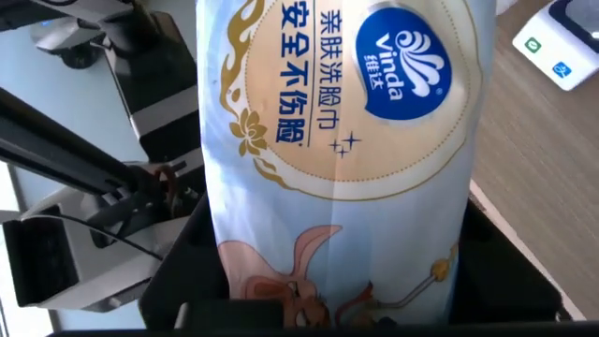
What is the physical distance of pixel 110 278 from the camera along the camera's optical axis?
1.444ft

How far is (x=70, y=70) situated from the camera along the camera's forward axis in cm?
158.4

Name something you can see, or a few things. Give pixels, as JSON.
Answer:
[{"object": "tissue pack", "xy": [346, 140]}]

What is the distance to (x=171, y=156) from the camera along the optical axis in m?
0.55

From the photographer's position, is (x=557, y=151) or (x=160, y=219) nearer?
(x=557, y=151)

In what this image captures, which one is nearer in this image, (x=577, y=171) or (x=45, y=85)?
(x=577, y=171)

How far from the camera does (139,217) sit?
1.473ft

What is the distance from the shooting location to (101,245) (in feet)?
1.47

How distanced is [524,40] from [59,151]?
554 millimetres

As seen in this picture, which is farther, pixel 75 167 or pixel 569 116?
pixel 569 116

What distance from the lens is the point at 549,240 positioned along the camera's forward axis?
1.188 ft

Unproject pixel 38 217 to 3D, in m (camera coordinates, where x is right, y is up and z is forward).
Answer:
(-0.385, -0.076, 0.445)

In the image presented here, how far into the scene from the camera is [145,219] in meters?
0.46

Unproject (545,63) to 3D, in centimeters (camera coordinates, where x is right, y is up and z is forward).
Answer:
(32.2, 13.5, 39.3)

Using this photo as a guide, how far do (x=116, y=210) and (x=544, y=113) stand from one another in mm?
582

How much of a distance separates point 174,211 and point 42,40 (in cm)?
152.8

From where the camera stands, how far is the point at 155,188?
43.4 cm

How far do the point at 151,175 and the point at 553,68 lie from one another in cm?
55.6
